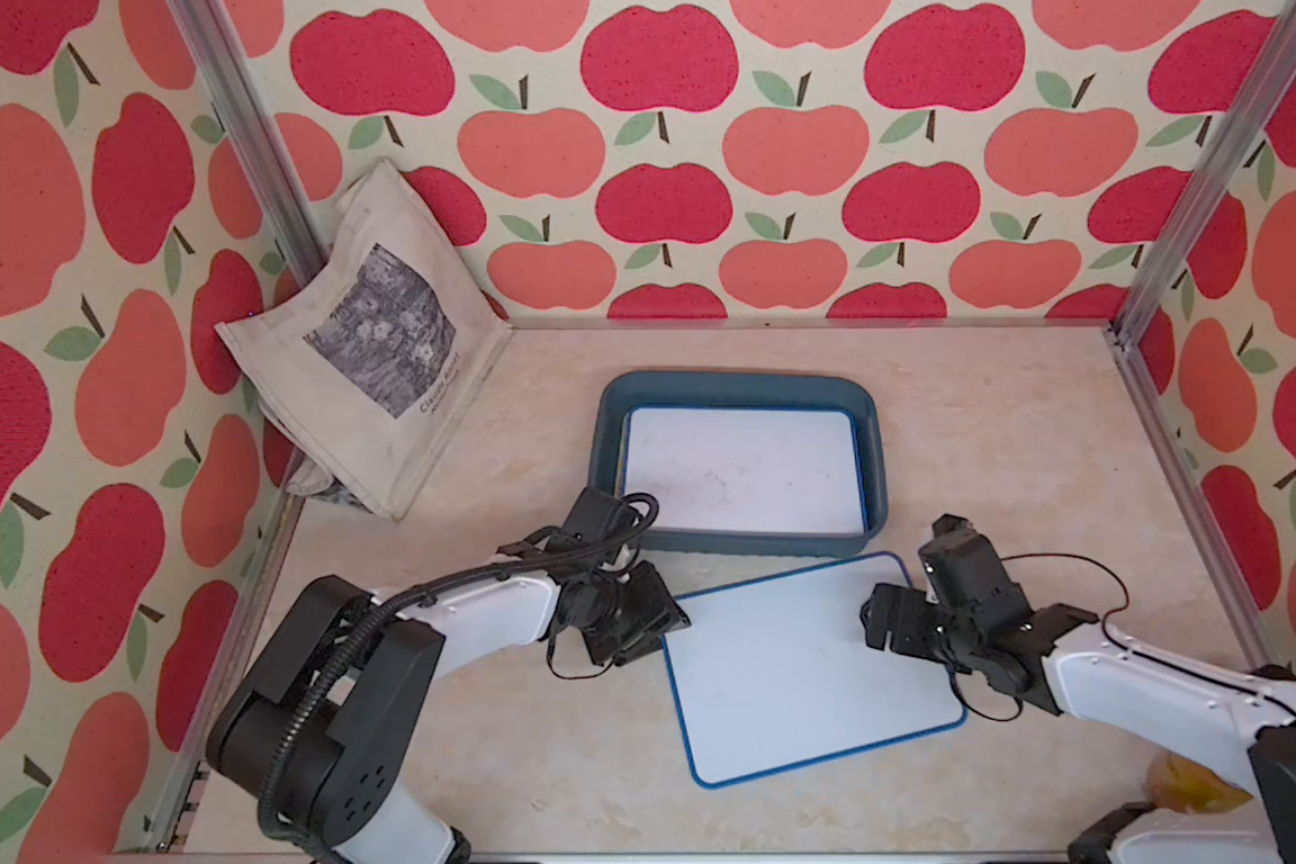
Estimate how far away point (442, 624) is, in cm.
51.8
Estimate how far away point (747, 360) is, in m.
1.194
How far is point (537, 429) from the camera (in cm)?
111.1
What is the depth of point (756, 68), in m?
0.983
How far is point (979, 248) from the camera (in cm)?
117.5
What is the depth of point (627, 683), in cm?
89.0
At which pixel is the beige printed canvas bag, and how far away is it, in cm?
(363, 377), 104.1 cm
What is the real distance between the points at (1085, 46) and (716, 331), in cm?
59.8
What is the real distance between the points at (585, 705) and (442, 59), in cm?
75.3
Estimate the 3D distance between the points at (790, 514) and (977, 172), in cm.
51.2
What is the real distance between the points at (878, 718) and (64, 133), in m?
0.952
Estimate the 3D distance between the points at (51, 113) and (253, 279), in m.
0.363
